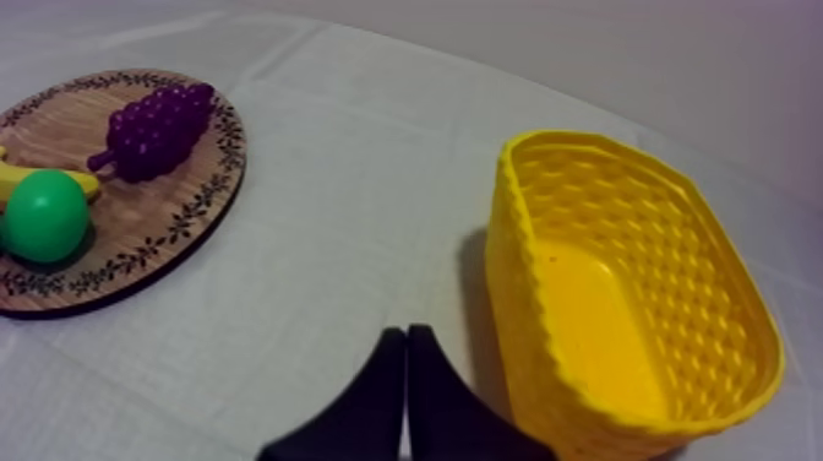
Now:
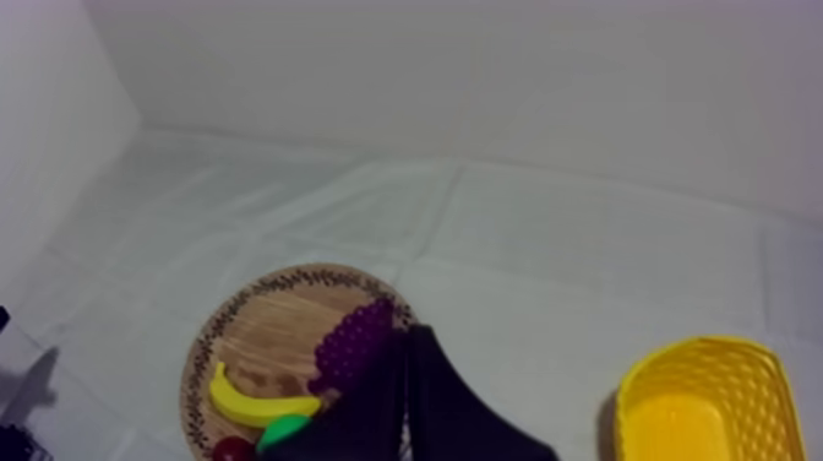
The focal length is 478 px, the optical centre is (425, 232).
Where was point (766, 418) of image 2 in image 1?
[682, 262]
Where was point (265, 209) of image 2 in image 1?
[104, 32]
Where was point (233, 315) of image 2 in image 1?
[34, 108]
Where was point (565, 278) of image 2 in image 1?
[421, 119]
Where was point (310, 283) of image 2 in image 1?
[128, 84]
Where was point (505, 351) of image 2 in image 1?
[341, 166]
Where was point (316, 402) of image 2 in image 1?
[92, 180]
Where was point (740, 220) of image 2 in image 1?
[617, 124]
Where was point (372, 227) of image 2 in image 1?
[213, 52]
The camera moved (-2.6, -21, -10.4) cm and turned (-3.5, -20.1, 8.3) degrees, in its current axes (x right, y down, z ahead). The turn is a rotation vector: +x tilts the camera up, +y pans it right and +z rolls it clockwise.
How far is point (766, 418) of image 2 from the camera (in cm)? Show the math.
Same point in image 1: (682, 262)
Lens distortion: too large to triangulate
Depth by eye ≈ 35.2 cm
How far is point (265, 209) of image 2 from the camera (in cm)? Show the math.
Same point in image 1: (104, 32)
Lens distortion: too large to triangulate
Depth by eye ≈ 69.4 cm
